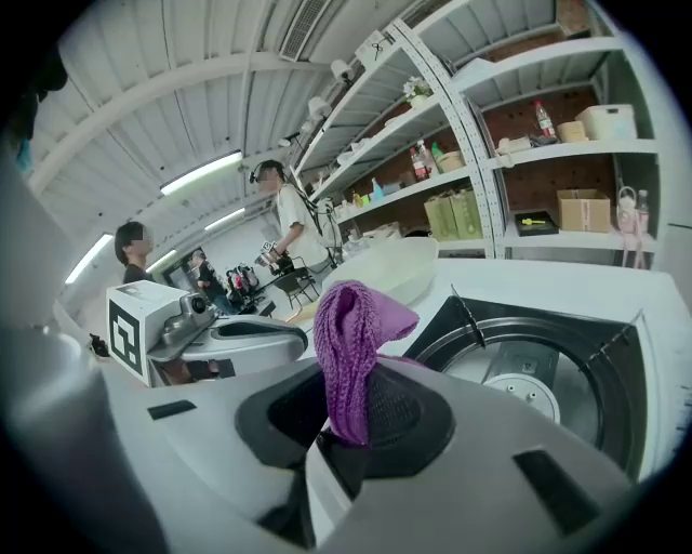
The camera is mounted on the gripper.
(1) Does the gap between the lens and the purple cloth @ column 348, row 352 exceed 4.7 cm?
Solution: yes
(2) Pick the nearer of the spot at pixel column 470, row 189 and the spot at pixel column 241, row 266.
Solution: the spot at pixel column 470, row 189
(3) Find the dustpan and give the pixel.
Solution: not in this picture
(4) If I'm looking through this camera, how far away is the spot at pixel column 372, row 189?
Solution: 199.6 cm
